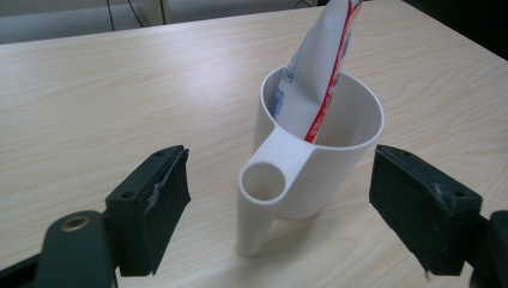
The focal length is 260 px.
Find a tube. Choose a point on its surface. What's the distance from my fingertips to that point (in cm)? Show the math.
Where the fingertips would meet: at (276, 161), depth ≈ 11.4 cm
Tube: at (318, 77), depth ≈ 14.7 cm
Forward = object depth - fingertip depth = 14.7 - 11.4 = 3.3 cm
Right of the fingertips ≈ 2.7 cm
Down from the fingertips ≈ -4.5 cm
Total distance = √(forward² + right² + down²) = √(3.3² + 2.7² + (-4.5)²) = 6.2 cm
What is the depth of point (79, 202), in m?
0.199
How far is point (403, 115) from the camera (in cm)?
30.4
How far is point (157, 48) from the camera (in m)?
0.331
